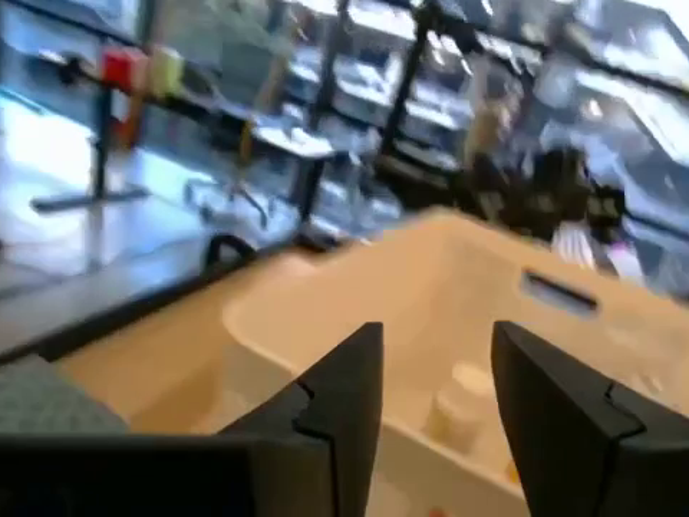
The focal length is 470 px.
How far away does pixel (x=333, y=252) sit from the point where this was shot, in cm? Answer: 87.3
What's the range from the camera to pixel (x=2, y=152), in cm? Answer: 334.5
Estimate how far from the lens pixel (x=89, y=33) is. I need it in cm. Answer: 387.1
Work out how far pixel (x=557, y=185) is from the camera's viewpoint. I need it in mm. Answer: 601
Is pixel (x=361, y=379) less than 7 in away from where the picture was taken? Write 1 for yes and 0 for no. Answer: 1
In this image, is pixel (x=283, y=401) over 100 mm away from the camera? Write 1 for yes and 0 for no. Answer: 0
